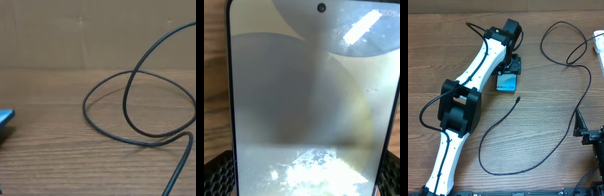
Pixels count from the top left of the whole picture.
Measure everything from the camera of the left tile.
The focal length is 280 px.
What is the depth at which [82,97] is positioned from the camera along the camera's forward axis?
0.533m

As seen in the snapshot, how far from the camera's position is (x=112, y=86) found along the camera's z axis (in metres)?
0.564

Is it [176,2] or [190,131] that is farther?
[176,2]

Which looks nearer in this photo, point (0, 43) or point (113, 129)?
point (113, 129)

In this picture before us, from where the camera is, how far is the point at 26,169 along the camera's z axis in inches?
14.88

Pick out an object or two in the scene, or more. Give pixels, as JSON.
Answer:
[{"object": "cable", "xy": [174, 173]}]

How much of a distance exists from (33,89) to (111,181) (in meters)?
0.310

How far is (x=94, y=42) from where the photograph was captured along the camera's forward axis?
62.1cm

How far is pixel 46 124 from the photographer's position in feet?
1.525

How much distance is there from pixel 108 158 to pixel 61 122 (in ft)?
0.400

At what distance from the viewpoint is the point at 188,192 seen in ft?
1.015

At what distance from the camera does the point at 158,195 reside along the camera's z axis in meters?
0.312

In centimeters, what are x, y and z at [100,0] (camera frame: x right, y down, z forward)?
(0.7, -20.4, 57.1)

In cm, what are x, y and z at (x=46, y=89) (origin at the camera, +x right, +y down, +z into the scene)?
(-10.3, -1.9, 58.1)

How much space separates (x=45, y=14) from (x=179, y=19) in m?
0.290

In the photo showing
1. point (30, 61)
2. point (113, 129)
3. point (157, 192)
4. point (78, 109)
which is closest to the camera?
point (157, 192)

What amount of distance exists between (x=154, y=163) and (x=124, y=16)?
1.109 ft

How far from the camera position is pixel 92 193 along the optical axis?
1.074 ft
